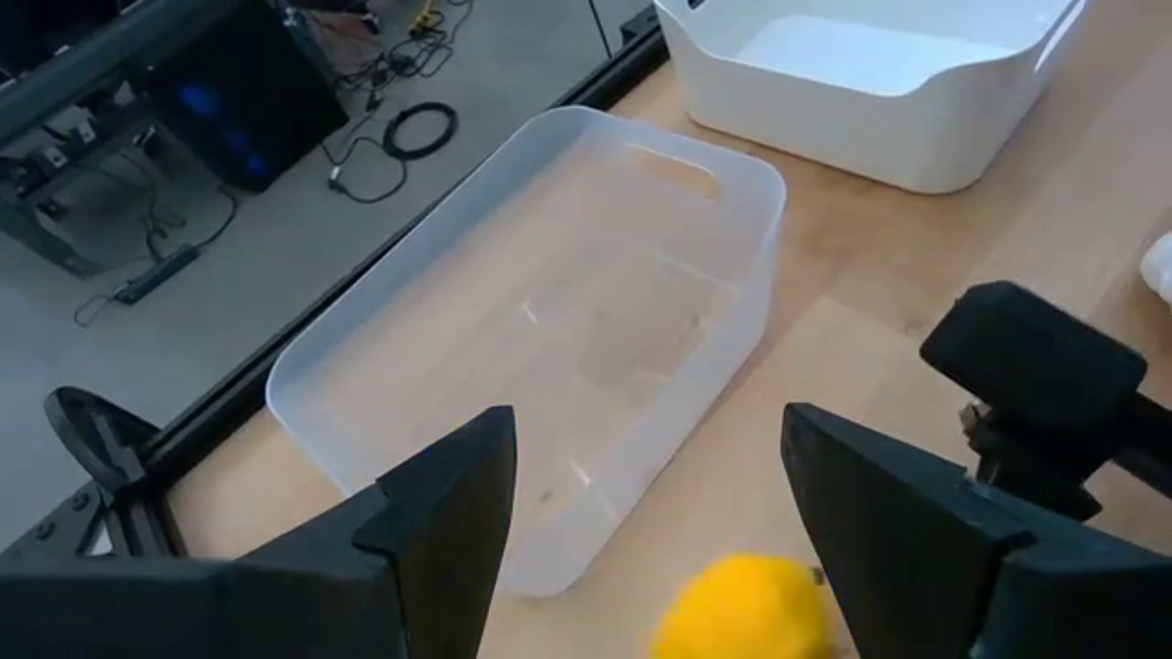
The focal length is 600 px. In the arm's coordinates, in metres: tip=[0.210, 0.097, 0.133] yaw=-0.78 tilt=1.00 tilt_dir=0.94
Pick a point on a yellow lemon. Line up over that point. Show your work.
Yellow lemon: at (746, 614)
Spot straight below the gripper: (694, 582)
Offset right in the image ≈ 0.015 m
Offset up in the image ≈ -0.011 m
Image right, in the arm's axes = (cos(yaw), sin(yaw)) = (cos(-0.78), sin(-0.78)) = (0.711, -0.703)
Image up, in the arm's axes = (-sin(yaw), cos(yaw)) = (0.703, 0.711)
Move = offset right * image right + offset up * image up = 0.015 * (0.711, -0.703) + (-0.011) * (0.703, 0.711) = (0.003, -0.018) m
Target = tip + move = (0.210, 0.097) + (0.003, -0.018) = (0.213, 0.079) m
Distance to move = sqrt(0.003^2 + (-0.018)^2) = 0.018 m
Lined up to begin with (within 0.02 m)? 0.018 < 0.02, so yes
